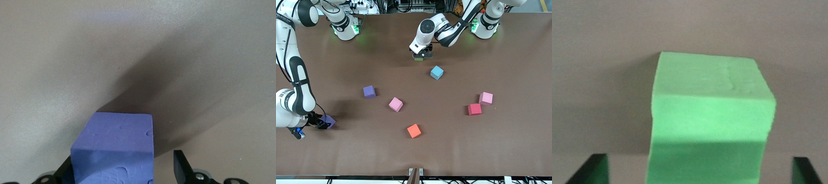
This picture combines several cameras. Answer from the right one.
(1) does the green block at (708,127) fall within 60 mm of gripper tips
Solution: yes
